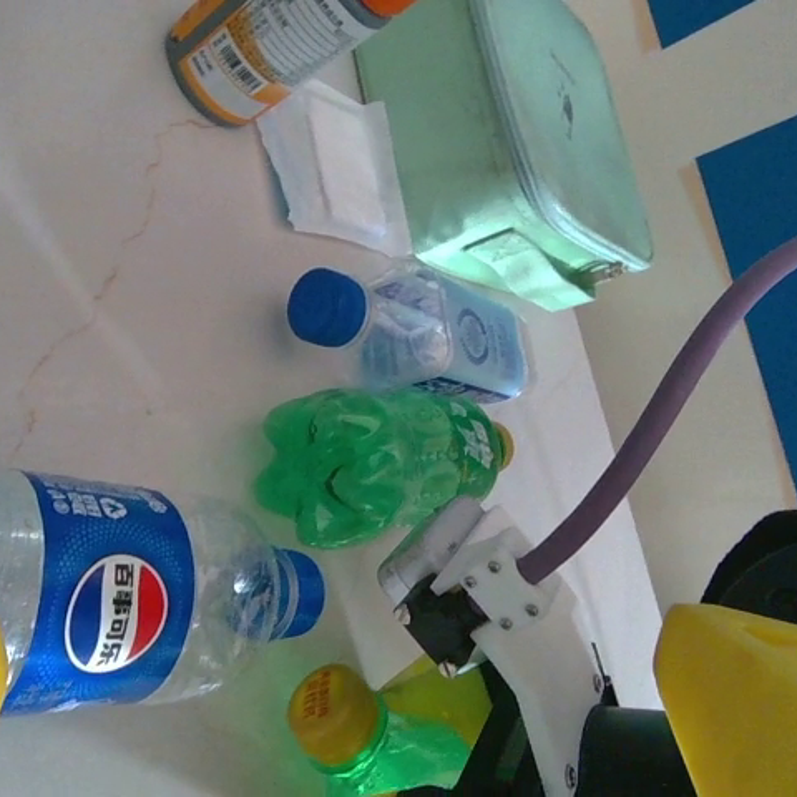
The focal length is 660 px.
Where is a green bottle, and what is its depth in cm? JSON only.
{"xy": [367, 464], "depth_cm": 23.8}
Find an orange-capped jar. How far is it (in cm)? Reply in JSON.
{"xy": [238, 53], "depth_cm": 26.7}
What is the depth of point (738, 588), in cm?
13.1
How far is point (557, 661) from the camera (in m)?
0.183
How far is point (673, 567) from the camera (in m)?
0.657
